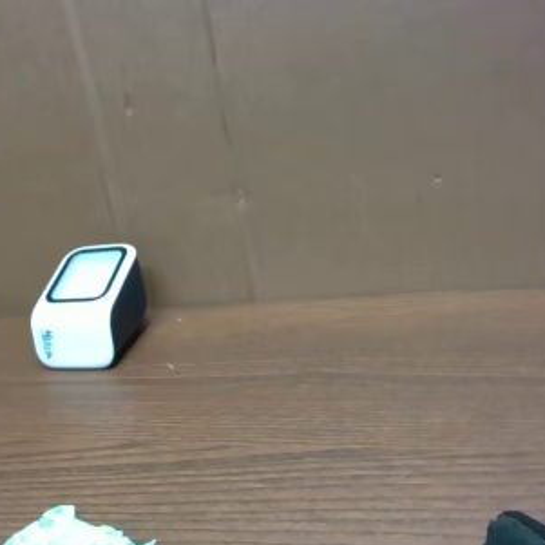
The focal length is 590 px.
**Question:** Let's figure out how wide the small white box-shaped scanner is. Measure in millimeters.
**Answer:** I'd estimate 113mm.

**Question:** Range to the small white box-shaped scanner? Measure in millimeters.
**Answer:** I'd estimate 562mm.

